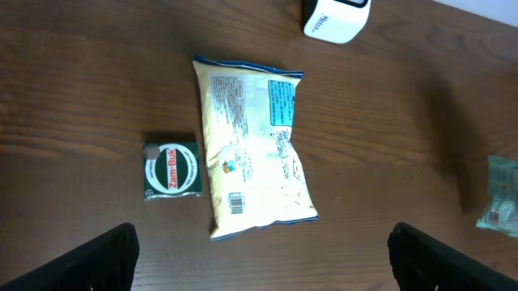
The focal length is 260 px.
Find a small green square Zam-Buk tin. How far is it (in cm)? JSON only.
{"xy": [171, 158], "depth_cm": 29.5}
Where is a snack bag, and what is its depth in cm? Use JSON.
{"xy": [261, 198], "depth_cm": 30.5}
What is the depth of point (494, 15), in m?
0.61
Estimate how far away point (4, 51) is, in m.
0.28
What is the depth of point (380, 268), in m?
0.40
